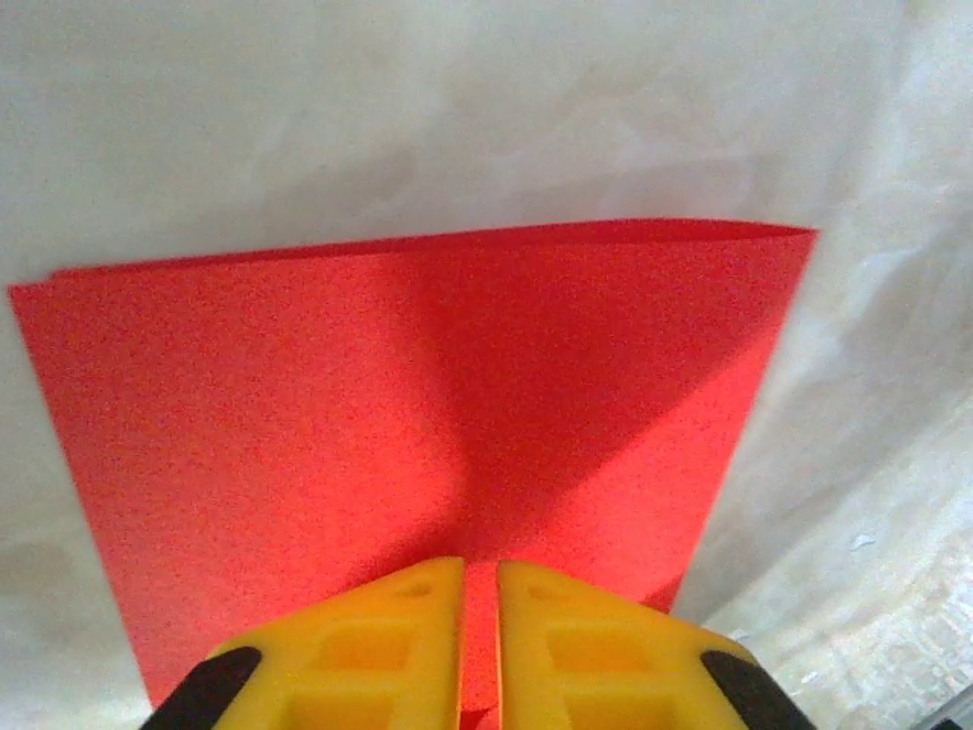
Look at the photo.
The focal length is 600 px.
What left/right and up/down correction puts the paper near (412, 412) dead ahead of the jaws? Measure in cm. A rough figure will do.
1 centimetre left; 3 centimetres up

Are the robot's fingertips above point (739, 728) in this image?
yes

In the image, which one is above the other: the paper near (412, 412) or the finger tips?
the paper near (412, 412)

